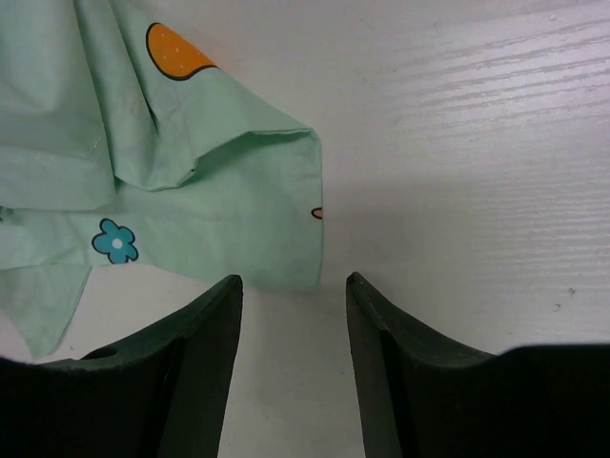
Query: Tell me whether the jaws would still fall short of the printed orange located at (x=174, y=56) once pushed 4.8 cm along their axis. True or false?
Result: true
Query: pointing line of jaws within 5 cm of the printed orange located at (x=174, y=56)
True or false?
Result: false
